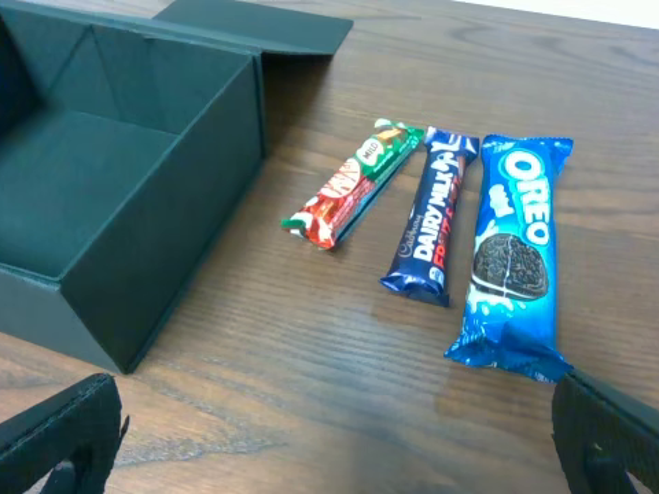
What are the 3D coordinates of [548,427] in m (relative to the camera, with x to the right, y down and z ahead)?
(0.105, 0.086, 0.212)

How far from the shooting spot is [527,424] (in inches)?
8.37

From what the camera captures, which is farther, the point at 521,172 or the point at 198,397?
the point at 521,172

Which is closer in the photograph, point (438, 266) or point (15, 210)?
point (438, 266)

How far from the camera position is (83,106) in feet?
1.12

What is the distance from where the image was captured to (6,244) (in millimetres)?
267

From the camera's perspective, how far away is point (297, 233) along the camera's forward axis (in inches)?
11.09

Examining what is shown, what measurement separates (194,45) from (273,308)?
0.553 ft

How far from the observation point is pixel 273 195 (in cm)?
30.4

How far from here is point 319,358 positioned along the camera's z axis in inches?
9.05

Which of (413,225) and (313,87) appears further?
(313,87)

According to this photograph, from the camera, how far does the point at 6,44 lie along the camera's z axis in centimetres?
30.7

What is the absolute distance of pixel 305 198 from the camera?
11.93 inches

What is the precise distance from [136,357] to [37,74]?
0.802 feet

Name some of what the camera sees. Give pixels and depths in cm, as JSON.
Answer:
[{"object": "red-green bar", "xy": [354, 185], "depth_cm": 27.8}]

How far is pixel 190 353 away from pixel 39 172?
184 millimetres

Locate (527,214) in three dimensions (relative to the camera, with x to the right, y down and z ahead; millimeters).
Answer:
(109, -18, 243)

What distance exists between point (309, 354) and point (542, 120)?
28.5cm
